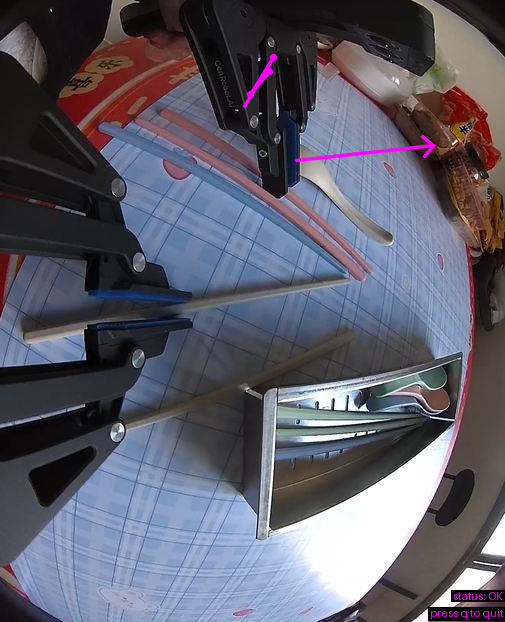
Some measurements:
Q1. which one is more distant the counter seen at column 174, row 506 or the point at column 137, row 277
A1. Farther: the counter seen at column 174, row 506

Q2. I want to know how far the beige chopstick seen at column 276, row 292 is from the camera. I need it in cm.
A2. I'd say 15.6 cm.

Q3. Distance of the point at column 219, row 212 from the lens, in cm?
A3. Close to 14.7 cm.

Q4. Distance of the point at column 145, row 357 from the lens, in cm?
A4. About 8.7 cm from the camera.

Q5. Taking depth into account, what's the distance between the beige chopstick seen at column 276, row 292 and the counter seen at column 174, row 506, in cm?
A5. ~15.9 cm

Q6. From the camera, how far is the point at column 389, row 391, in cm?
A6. Around 16.6 cm.

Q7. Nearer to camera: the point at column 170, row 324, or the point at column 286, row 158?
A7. The point at column 170, row 324.

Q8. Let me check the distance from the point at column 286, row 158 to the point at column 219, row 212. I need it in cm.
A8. 5.7 cm

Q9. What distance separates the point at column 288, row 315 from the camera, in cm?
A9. It's roughly 16.0 cm from the lens.

